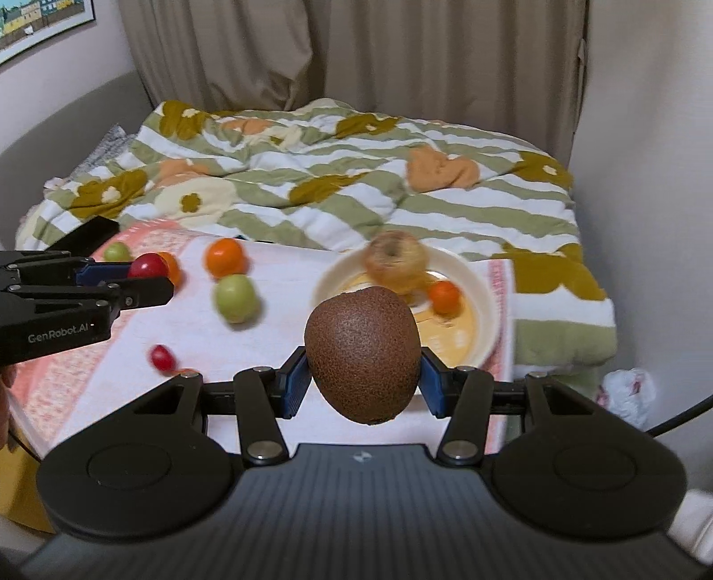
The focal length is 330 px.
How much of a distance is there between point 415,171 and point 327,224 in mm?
311

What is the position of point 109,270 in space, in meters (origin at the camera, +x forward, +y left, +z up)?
(0.183, 0.175, 0.003)

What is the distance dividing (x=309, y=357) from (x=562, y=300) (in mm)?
484

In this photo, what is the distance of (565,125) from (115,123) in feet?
6.71

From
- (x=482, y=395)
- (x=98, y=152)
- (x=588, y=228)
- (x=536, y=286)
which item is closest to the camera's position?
(x=482, y=395)

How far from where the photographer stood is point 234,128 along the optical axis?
3.595ft

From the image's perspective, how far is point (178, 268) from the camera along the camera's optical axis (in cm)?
40.5

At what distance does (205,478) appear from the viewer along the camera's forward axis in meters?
0.04

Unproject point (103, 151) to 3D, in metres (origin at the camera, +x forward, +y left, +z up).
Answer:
(1.109, 1.178, 0.565)

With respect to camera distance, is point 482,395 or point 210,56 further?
point 210,56

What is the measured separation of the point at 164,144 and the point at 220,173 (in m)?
0.34

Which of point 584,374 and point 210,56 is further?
point 210,56

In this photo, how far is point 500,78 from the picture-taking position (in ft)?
3.61

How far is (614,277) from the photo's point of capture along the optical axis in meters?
0.73

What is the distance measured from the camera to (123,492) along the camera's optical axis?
0.110ft

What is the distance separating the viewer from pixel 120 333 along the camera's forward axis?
1.183 feet

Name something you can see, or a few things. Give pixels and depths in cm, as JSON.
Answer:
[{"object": "white bowl", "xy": [484, 321], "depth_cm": 33.5}, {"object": "pink-and-white towel", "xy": [276, 339], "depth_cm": 35.4}, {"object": "mottled apple", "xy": [395, 263], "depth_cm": 34.3}, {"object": "rough brown kiwi", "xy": [363, 355], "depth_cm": 12.1}]

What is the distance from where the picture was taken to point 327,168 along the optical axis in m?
0.95
